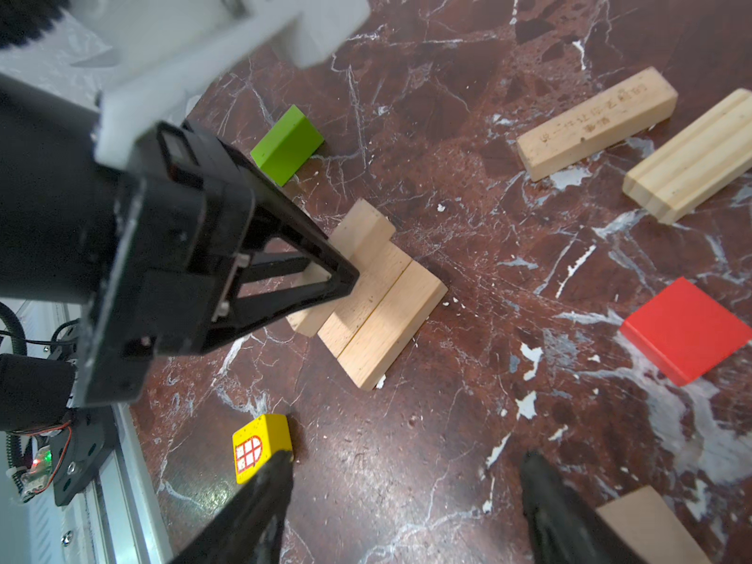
Input: What sign is the pale block near (638, 102)'s horizontal offset from centre if leftward counts as positive, negative or positive?
Output: negative
Input: A speaker who always confuses left and right asks for 'the right one' of the yellow cube near (262, 437) and the pale block near (638, 102) in this picture. Which do they actually want, the yellow cube near (262, 437) or the pale block near (638, 102)?
Output: the yellow cube
Input: Which way in the image should the red cube near (682, 330) be dragged so it ends up nearer the yellow cube near (262, 437), right or left?
Output: left
Input: After mirroring the image left-to-right, which would appear higher, the pale block near (638, 102) or the yellow cube near (262, 437)?
Output: the pale block
